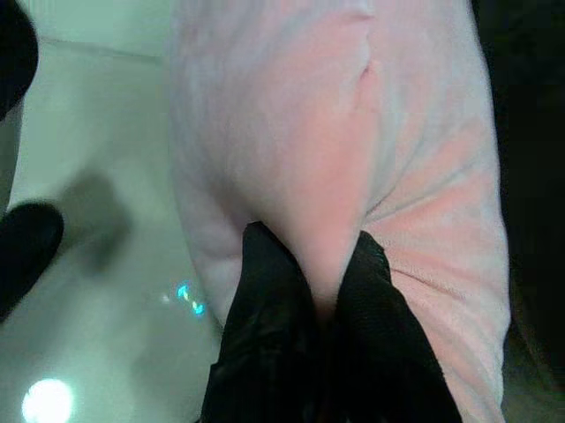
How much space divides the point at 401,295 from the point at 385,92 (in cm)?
4.9

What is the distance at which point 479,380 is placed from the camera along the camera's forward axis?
0.350 feet

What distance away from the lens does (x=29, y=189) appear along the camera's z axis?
0.507 meters

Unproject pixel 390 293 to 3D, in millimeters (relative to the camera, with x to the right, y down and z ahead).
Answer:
(19, 15, 63)

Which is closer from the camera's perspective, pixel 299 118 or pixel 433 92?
pixel 299 118

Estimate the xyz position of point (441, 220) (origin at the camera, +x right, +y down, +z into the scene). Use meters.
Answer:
(0.051, 0.004, 0.116)

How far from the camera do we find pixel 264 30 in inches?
3.80

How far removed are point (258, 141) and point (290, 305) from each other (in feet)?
0.129

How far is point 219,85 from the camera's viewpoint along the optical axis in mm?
112

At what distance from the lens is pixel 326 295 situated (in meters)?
0.066

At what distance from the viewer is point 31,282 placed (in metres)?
0.475

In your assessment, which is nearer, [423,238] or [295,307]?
[295,307]

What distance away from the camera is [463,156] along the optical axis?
4.83 inches

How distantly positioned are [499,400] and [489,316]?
2.5cm

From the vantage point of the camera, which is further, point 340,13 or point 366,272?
point 340,13

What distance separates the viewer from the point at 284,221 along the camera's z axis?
2.86 inches

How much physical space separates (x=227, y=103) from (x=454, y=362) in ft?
0.328

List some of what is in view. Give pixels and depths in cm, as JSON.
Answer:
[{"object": "pink pillow", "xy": [353, 176], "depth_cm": 7.4}]
